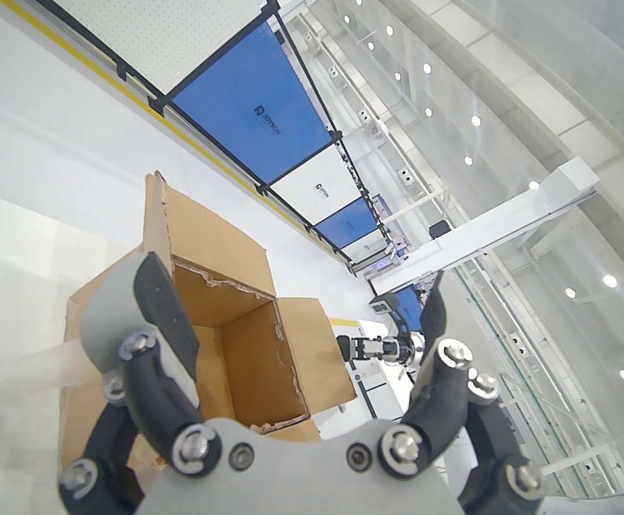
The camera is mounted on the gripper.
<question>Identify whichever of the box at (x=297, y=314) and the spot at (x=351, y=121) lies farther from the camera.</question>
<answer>the spot at (x=351, y=121)</answer>
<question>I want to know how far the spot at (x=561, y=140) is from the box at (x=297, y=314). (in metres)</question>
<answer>6.42 metres</answer>
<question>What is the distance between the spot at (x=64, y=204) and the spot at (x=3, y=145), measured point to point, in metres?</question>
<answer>0.29 metres</answer>
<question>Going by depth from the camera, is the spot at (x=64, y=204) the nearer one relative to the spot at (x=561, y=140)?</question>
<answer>yes</answer>
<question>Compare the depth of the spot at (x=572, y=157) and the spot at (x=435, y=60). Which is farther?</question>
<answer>the spot at (x=435, y=60)</answer>
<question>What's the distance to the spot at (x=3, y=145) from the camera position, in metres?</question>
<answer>0.94 metres</answer>
